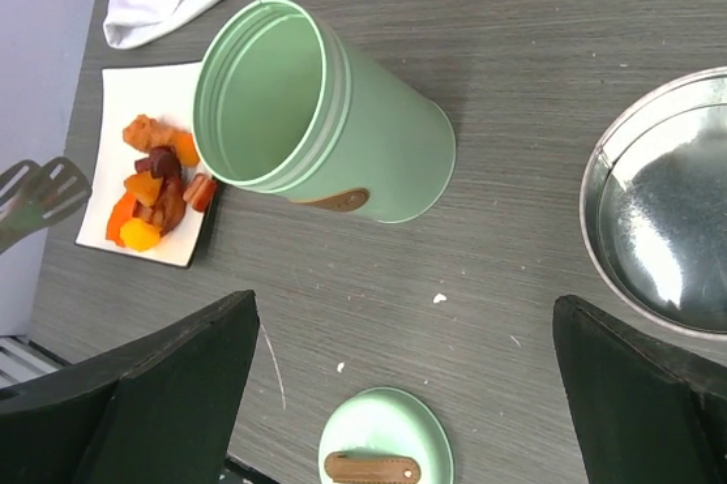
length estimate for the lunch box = 18.4 cm
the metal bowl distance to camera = 29.7 cm
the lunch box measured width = 9.5 cm
